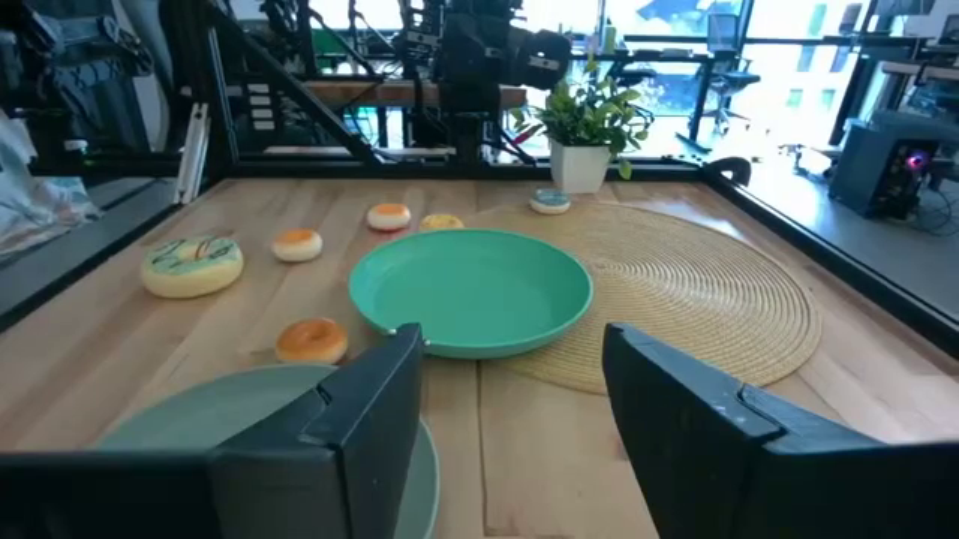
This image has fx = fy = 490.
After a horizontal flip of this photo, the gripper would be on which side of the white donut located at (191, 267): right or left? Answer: Left
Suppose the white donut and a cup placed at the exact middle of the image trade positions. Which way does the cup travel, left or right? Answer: Left
